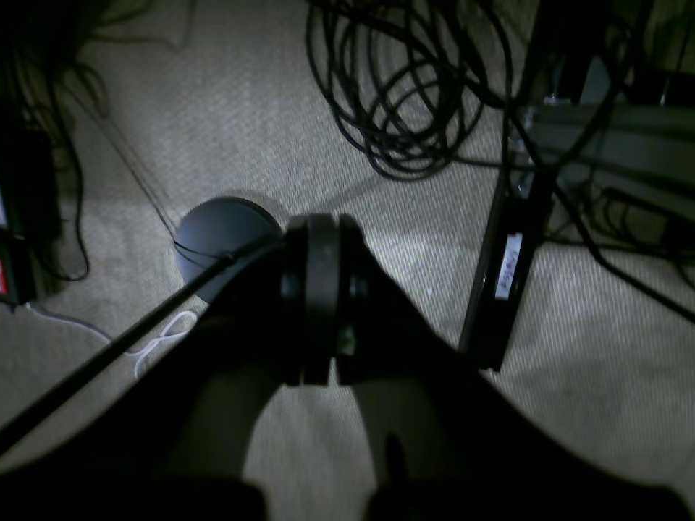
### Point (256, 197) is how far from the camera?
0.375 metres

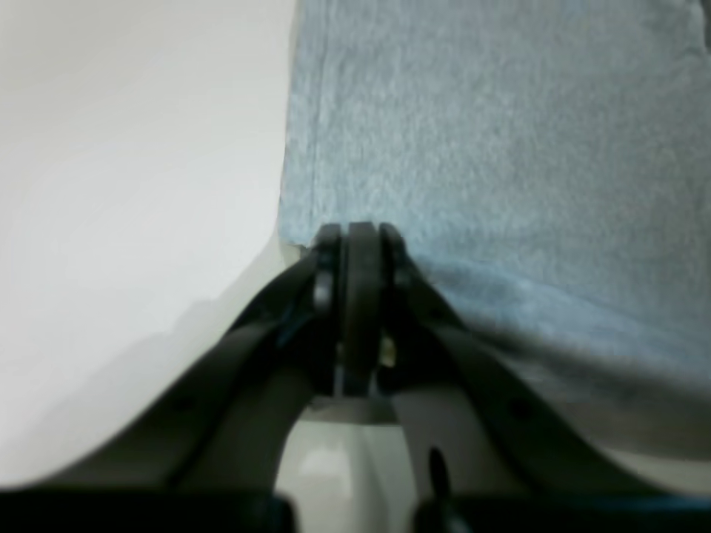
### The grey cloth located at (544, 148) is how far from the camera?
0.303 metres

